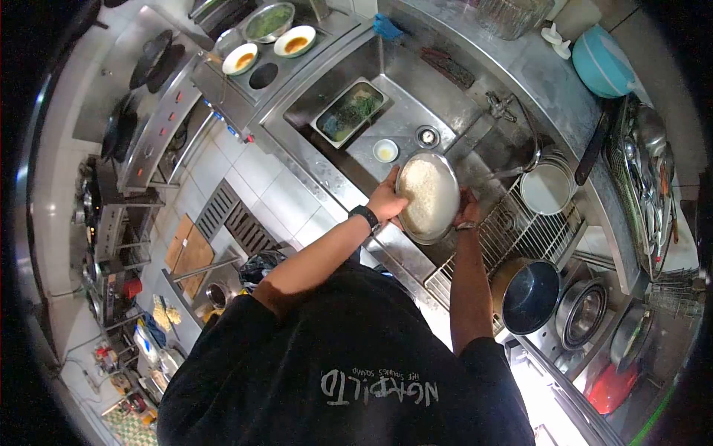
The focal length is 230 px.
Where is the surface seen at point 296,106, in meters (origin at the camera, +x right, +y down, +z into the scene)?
(-0.244, -0.422, 0.719)

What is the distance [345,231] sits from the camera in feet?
1.348

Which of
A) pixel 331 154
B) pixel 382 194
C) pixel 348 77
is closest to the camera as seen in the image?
pixel 382 194

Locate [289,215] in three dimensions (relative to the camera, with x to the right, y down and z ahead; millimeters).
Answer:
(-502, -56, 1469)

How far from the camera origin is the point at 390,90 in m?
0.911

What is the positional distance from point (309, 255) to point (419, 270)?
14.98 inches

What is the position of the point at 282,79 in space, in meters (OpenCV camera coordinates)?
(-0.285, -0.504, 0.640)

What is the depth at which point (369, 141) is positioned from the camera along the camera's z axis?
35.48 inches

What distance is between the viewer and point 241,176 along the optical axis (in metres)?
1.459

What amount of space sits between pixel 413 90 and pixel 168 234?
87.63 inches

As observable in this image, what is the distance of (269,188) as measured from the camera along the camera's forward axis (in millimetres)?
1418

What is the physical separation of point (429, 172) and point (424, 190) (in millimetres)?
52

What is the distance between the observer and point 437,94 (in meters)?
0.752

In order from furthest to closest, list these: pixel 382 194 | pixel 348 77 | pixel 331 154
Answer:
pixel 331 154 > pixel 348 77 > pixel 382 194

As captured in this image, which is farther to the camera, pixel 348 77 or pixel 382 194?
pixel 348 77

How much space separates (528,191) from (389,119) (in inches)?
24.90

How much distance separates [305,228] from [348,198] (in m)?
0.899

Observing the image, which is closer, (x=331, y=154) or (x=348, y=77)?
(x=348, y=77)

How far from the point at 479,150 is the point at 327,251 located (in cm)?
79.2

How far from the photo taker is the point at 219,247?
1510 mm

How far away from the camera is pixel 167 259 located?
1.534m

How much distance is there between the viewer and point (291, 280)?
14.46 inches

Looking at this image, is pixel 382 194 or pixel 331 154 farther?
pixel 331 154
